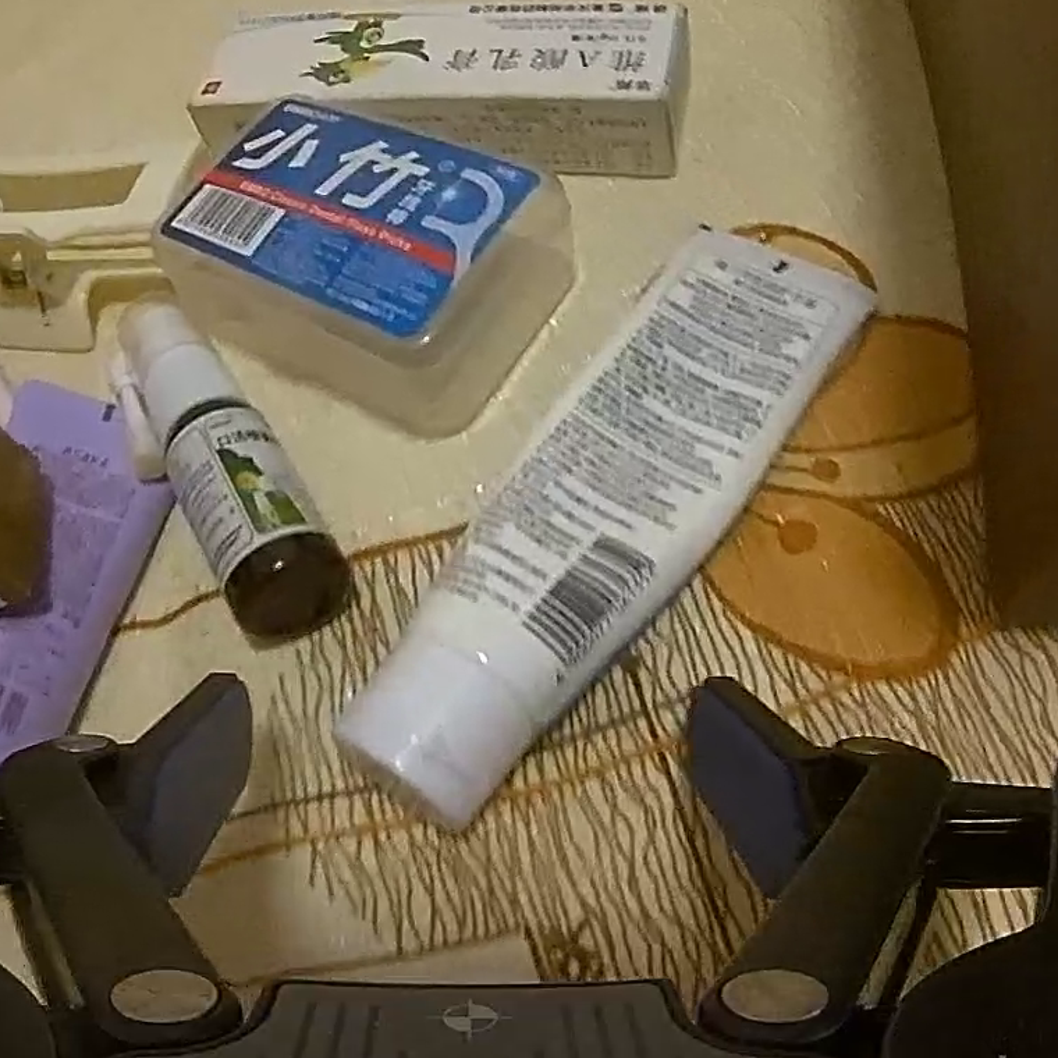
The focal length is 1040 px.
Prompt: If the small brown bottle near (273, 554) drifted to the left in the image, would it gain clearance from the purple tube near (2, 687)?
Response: no

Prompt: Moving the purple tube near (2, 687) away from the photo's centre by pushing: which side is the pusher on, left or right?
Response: right

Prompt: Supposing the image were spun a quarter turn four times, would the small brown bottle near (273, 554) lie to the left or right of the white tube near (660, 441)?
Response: left

